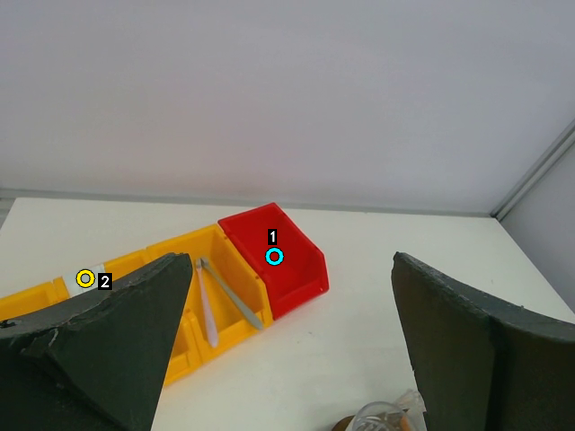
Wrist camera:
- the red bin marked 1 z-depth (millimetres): 658
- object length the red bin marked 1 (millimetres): 182
